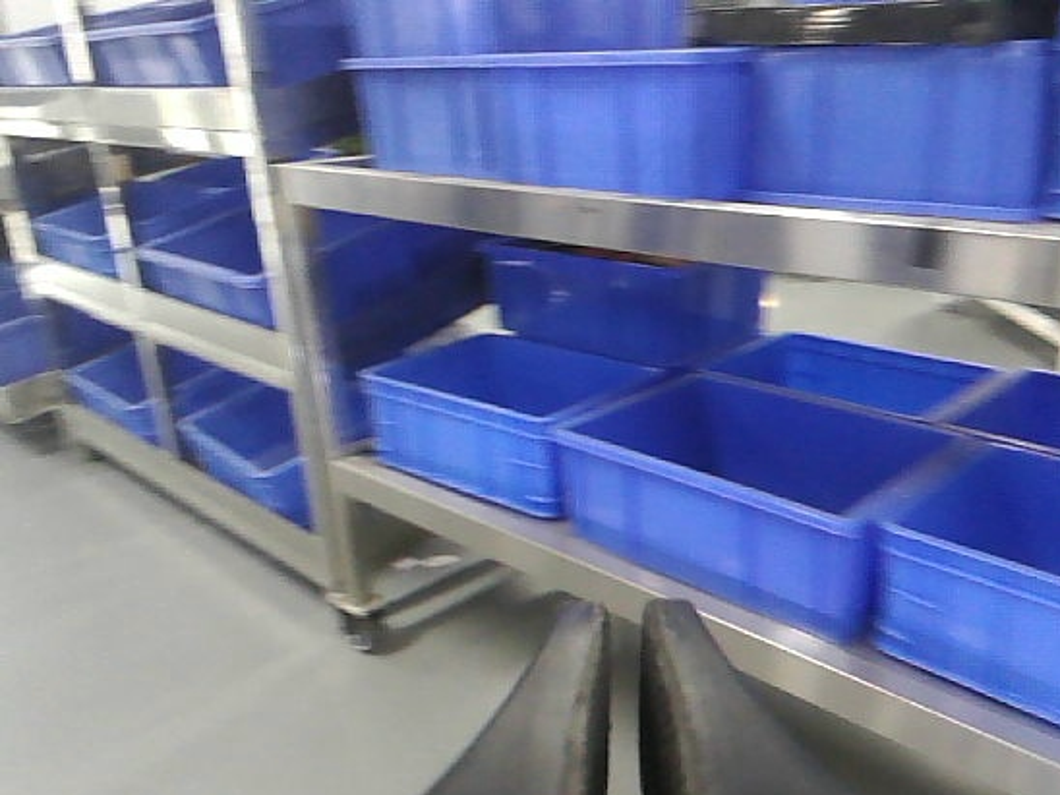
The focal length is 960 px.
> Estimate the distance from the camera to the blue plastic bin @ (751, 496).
1127 mm
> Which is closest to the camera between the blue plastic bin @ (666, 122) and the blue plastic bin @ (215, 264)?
The blue plastic bin @ (666, 122)
